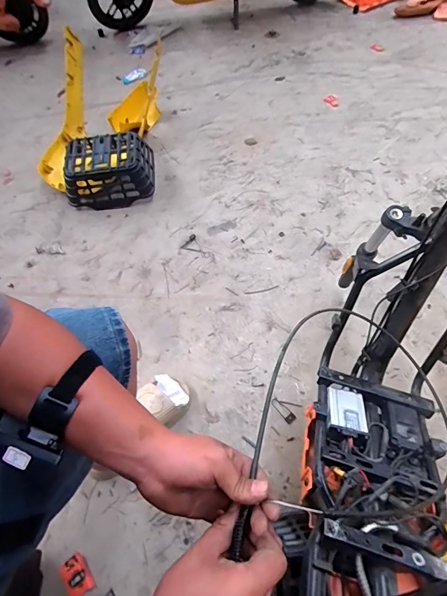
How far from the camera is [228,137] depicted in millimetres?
1466

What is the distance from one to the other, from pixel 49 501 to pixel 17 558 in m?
0.063

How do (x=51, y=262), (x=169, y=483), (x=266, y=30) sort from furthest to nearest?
(x=266, y=30)
(x=51, y=262)
(x=169, y=483)

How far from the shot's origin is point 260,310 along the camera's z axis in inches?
40.75

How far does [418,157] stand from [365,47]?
3.148 ft

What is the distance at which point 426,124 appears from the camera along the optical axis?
148.5 cm

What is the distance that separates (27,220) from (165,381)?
0.780 meters

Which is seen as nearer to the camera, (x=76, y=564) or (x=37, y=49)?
(x=76, y=564)

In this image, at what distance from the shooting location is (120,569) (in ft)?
2.340

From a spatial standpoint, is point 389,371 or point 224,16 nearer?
point 389,371

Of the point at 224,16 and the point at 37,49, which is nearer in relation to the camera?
the point at 37,49

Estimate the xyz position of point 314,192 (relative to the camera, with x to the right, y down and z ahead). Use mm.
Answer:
(336, -391, 1291)

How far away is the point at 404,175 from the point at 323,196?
0.341 metres

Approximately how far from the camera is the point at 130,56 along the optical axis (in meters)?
1.824

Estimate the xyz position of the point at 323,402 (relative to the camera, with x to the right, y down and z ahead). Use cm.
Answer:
(19.9, 20.6, 69.5)

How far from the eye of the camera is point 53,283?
1081 millimetres

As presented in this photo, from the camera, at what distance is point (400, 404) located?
70.3 centimetres

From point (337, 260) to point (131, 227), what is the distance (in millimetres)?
699

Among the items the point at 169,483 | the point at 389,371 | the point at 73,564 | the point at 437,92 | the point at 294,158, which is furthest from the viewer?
the point at 437,92

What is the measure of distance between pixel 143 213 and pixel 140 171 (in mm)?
144

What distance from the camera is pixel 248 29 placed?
209.6 cm

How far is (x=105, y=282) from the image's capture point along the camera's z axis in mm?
1080

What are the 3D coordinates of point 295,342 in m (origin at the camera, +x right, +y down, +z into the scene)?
(0.198, 0.121, 0.959)
